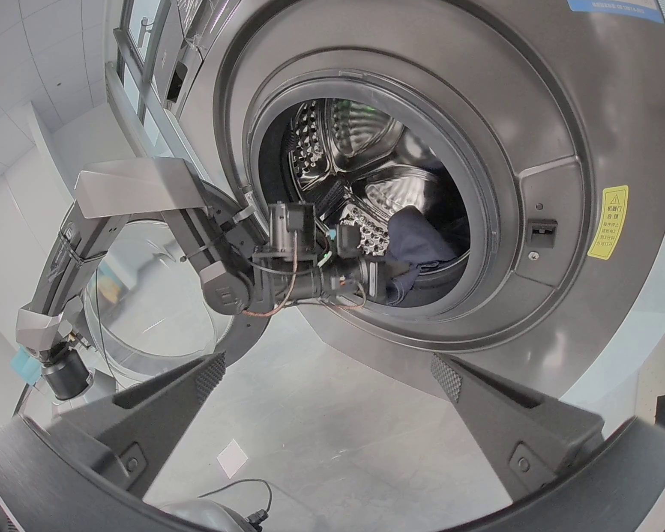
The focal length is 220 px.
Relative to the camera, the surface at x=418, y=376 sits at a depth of 41.8 cm.
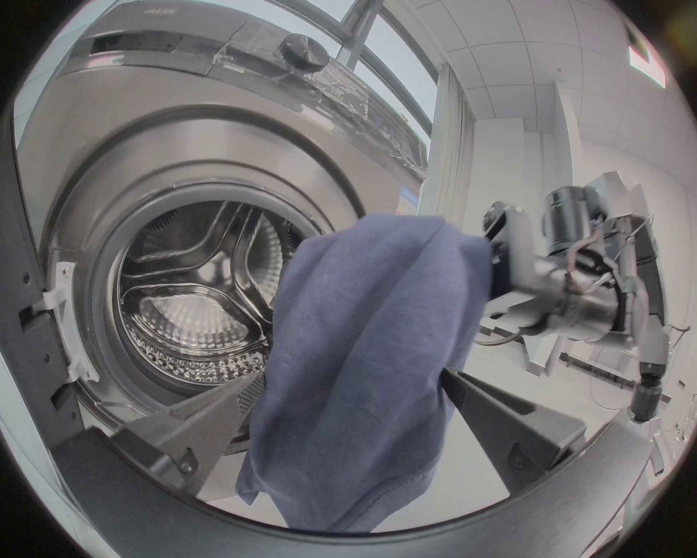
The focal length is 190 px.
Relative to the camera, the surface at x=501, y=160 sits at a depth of 167.5 cm.
